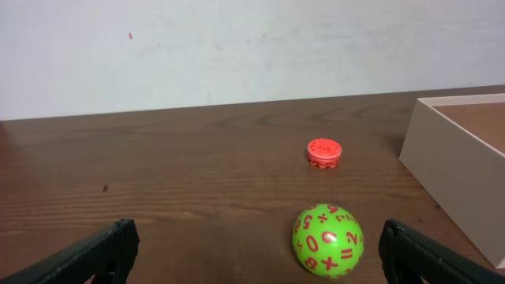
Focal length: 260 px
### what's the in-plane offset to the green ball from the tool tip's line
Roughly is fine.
6 cm to the right; 9 cm down

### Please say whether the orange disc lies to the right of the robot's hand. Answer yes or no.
Yes

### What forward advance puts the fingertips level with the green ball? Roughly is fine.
9 cm

